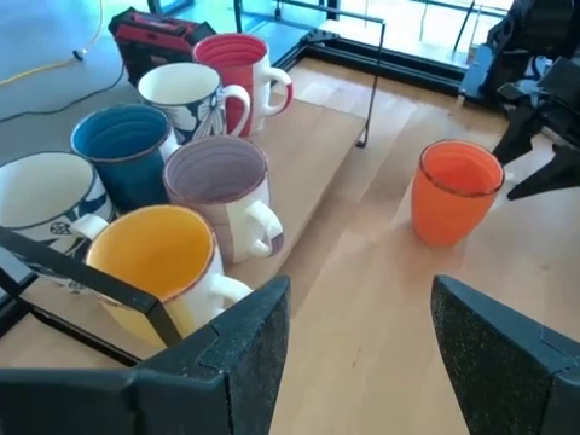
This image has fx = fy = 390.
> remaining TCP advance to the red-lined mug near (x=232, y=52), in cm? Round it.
Approx. 42 centimetres.
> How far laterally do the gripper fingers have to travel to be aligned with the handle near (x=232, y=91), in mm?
Left 109 millimetres.
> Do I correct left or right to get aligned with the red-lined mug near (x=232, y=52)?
Left.
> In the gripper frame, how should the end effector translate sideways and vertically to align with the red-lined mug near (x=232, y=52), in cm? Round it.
Left 12 centimetres, up 9 centimetres.
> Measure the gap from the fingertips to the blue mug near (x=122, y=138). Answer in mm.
Approx. 349 millimetres.
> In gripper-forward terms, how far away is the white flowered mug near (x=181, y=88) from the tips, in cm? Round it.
Approx. 34 centimetres.
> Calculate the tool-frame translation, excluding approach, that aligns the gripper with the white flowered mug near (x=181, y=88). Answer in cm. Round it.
Left 16 centimetres, up 5 centimetres.
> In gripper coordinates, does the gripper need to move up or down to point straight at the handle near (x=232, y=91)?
Up.
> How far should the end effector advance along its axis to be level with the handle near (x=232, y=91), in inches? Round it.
Approx. 13 inches.
